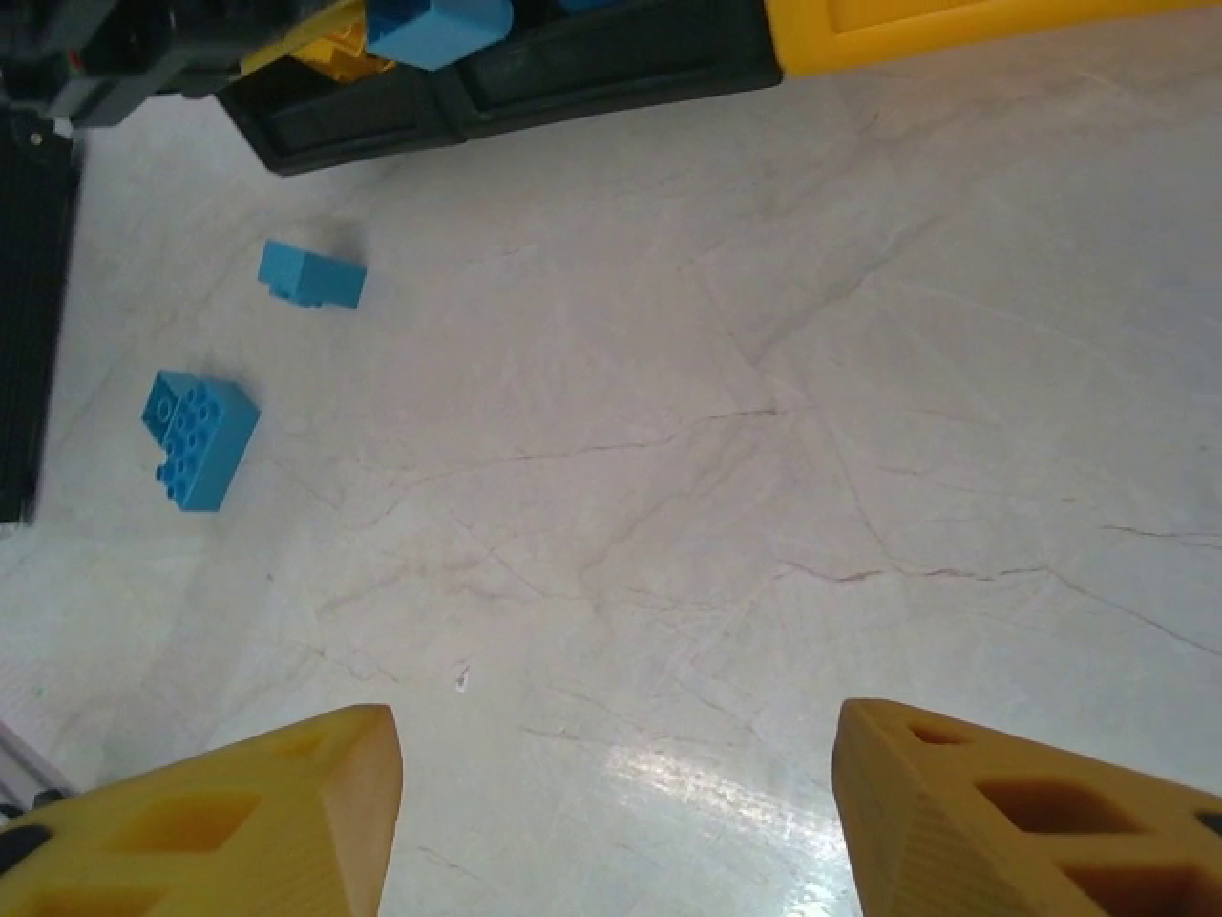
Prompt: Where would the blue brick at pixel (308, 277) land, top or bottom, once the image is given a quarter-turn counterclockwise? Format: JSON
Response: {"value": "bottom"}

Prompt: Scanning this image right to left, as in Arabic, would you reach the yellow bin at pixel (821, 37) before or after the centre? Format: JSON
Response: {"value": "before"}

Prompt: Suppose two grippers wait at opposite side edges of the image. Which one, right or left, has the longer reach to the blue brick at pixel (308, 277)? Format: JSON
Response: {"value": "right"}

